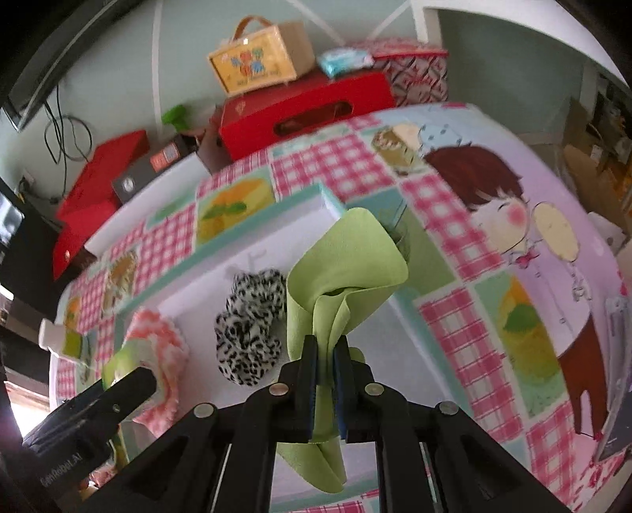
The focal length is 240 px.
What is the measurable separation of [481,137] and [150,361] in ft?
1.40

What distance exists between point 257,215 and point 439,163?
0.20 meters

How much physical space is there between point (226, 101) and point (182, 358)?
1.934 feet

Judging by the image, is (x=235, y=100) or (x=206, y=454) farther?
(x=235, y=100)

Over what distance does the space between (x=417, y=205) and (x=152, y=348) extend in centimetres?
27.4

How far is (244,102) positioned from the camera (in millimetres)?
395

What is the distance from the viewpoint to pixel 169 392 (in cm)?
16.1

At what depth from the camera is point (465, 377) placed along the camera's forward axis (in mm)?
134

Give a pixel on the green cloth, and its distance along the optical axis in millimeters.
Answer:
[344, 268], 132 millimeters

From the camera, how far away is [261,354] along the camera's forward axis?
0.518 ft

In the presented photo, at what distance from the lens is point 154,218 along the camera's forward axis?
13.21 inches

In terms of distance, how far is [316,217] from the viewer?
0.756ft

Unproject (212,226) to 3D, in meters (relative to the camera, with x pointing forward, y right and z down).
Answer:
(0.274, -0.133, -0.064)

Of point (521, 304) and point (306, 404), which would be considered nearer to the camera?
point (306, 404)

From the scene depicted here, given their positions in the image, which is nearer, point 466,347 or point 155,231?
point 466,347

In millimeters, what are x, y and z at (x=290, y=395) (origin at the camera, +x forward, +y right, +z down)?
(73, -10, 39)

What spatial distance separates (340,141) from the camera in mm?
283

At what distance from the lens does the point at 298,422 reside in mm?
64
